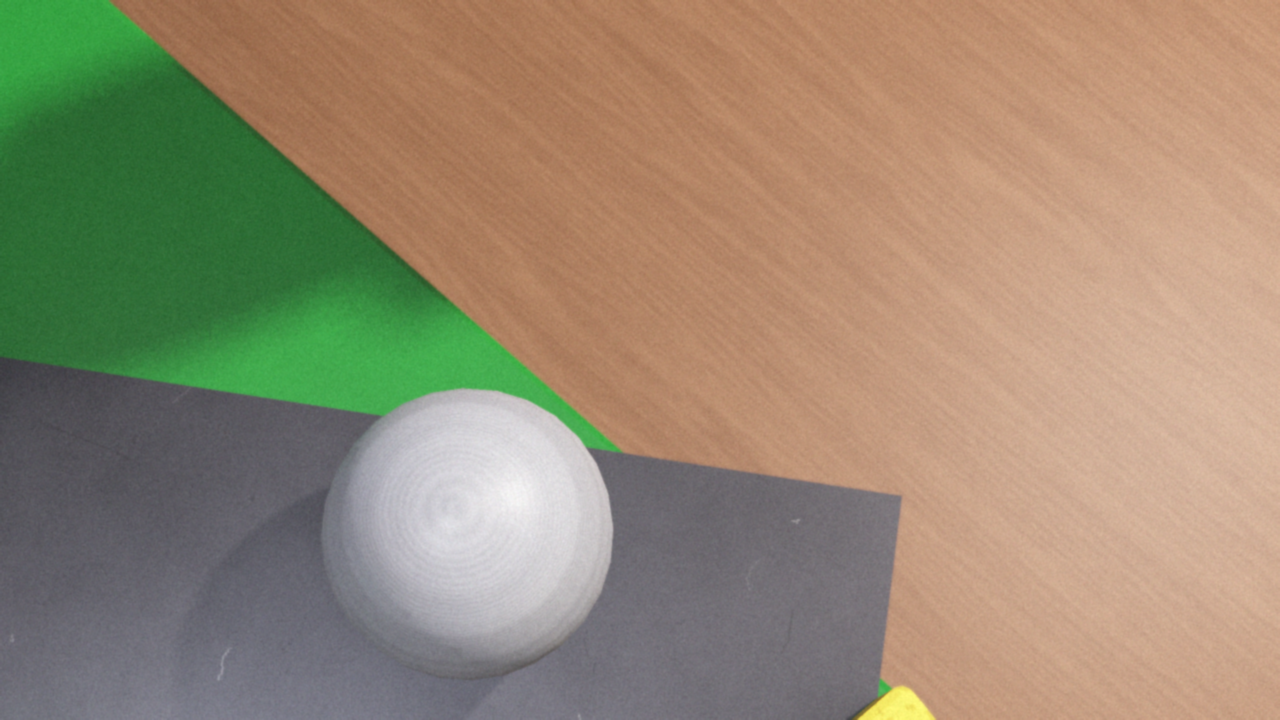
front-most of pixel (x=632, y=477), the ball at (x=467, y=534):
ball at (x=467, y=534)
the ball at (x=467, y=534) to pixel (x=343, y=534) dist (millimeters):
31
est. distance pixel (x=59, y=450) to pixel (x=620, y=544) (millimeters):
143
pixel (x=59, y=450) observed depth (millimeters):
458
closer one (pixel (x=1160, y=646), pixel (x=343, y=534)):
pixel (x=343, y=534)
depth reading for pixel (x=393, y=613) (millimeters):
393
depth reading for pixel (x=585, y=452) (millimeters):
416
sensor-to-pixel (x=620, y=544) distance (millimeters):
453
